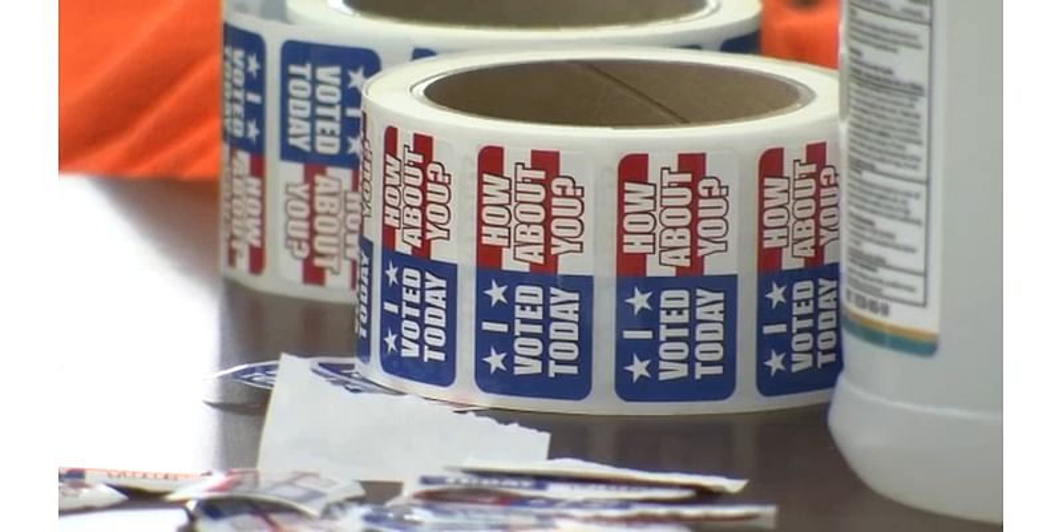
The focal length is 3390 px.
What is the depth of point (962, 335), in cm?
56.0
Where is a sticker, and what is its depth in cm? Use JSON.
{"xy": [538, 490], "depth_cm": 58.0}
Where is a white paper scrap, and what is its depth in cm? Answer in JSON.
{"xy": [601, 472], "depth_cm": 58.8}
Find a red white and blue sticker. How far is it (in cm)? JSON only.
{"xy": [417, 260], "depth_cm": 64.2}
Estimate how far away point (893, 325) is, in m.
0.569
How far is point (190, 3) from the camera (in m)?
0.894
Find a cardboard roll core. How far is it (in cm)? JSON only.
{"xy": [615, 92], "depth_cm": 68.2}
